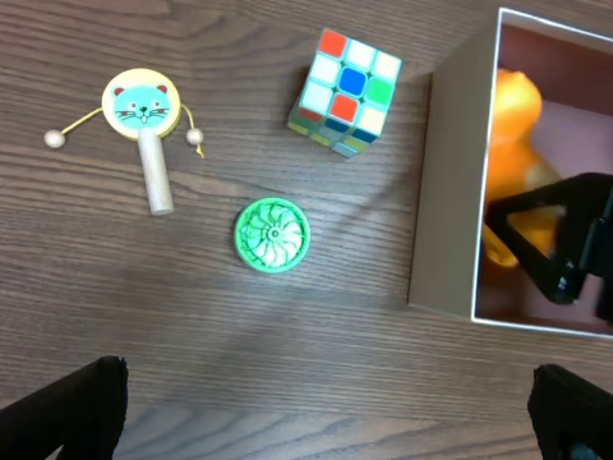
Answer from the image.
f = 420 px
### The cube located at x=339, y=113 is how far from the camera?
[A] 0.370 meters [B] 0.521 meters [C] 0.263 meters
C

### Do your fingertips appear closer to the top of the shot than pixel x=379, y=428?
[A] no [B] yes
B

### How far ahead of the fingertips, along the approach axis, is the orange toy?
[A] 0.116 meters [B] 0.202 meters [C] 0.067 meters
B

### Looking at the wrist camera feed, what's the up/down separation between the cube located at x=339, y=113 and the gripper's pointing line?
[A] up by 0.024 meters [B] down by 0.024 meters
A

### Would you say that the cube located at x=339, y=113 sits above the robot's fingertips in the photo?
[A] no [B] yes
B

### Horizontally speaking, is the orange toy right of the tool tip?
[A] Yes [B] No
A

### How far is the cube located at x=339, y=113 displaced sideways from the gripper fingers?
right by 0.005 meters

